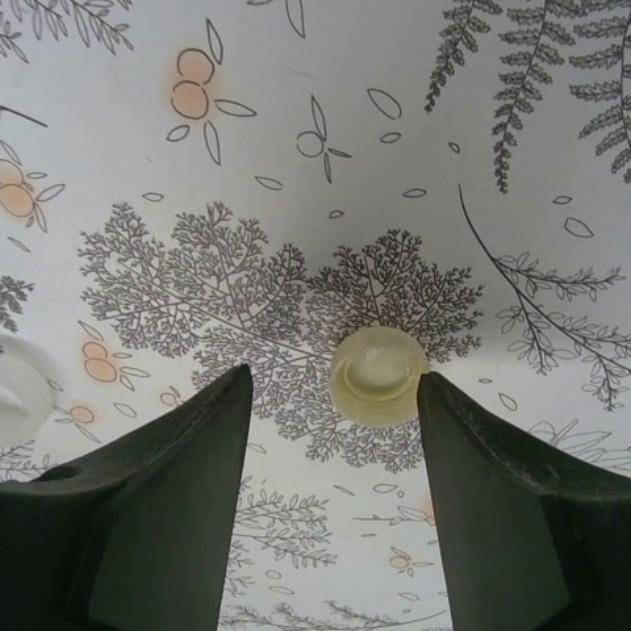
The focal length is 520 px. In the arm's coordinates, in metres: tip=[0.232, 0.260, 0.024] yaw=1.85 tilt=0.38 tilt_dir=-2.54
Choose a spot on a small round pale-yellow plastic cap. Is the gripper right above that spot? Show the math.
Small round pale-yellow plastic cap: at (379, 375)
Where the gripper would land: (336, 364)
Gap right in the picture ≈ 0.013 m
Gap up in the picture ≈ -0.003 m
Picture right, in the arm's axes = (cos(yaw), sin(yaw)) = (cos(1.85), sin(1.85)) = (-0.276, 0.961)
Picture up, in the arm's axes = (-sin(yaw), cos(yaw)) = (-0.961, -0.276)
Move = gap right × picture right + gap up × picture up = 0.013 × (-0.276, 0.961) + (-0.003) × (-0.961, -0.276) = (-0.001, 0.013) m
Target = tip + move = (0.232, 0.260) + (-0.001, 0.013) = (0.231, 0.273) m
Length of the move = √((-0.001)² + 0.013²) = 0.013 m
Lined up (within 0.02 m)? 0.013 < 0.02, so yes
